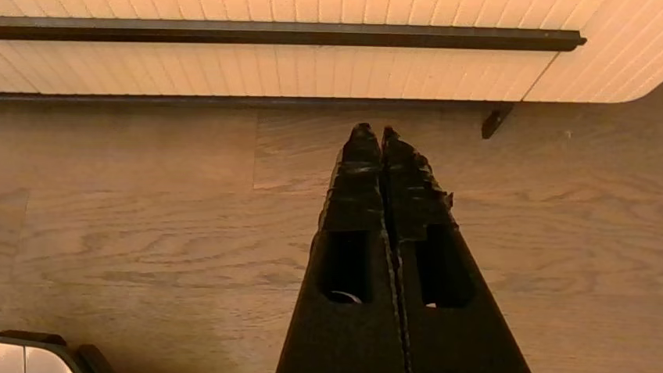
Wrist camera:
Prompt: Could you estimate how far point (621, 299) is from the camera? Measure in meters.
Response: Approx. 0.653 m.

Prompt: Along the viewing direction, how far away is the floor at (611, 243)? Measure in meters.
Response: Approx. 0.677 m.

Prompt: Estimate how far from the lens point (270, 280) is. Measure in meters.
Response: Approx. 0.654 m.

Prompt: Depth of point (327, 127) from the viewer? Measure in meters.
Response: Approx. 0.726 m.

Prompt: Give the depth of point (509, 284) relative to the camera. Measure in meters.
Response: Approx. 0.658 m.

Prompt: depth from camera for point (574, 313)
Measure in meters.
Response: Approx. 0.647 m.

